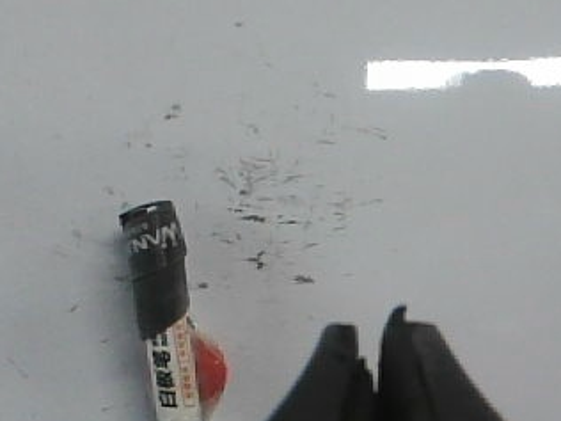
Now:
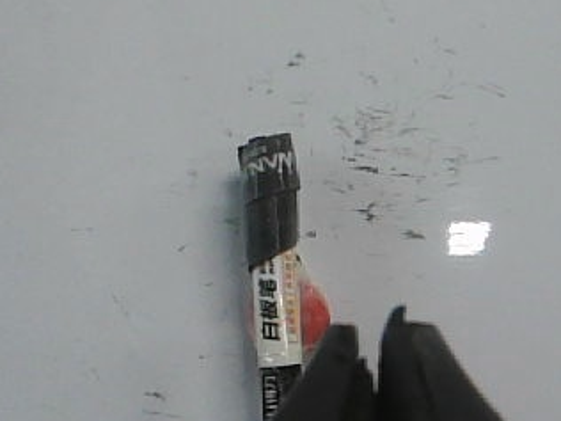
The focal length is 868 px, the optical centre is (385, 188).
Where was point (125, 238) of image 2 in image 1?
[14, 302]
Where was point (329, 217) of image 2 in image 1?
[219, 268]
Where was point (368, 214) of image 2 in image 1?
[258, 262]
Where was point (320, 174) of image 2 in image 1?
[207, 227]
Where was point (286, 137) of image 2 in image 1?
[168, 206]
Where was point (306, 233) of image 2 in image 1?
[198, 287]
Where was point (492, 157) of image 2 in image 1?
[377, 199]
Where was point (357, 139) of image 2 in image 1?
[242, 189]
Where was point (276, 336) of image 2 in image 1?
[173, 404]
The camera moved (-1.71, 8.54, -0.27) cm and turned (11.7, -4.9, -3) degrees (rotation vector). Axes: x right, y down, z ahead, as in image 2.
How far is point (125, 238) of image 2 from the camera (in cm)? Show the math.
In image 1: (14, 302)
Lens distortion: small
Without the rotation = (14, 302) rotated by (-11.7, 4.9, 3) degrees = (74, 464)
Disparity in y = 464 − 238 = 226 px
Pixels from centre = 464 − 188 = 276 px
Depth = (focal length × move down − pixels from centre × move ahead) / disparity = (868 × 8.54 − 276 × (-0.27)) / 226 = (7412.72 − (-74.52)) / 226 = 7487.24 / 226 = 33.1 cm
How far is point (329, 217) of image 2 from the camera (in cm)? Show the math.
In image 1: (219, 268)
Lens distortion: small
Without the rotation = (219, 268) rotated by (-11.7, 4.9, 3) degrees = (281, 443)
Disparity in y = 443 − 217 = 226 px
Pixels from centre = 443 − 188 = 255 px
Depth = (focal length × move down − pixels from centre × move ahead) / disparity = (868 × 8.54 − 255 × (-0.27)) / 226 = (7412.72 − (-68.85)) / 226 = 7481.57 / 226 = 33.1 cm
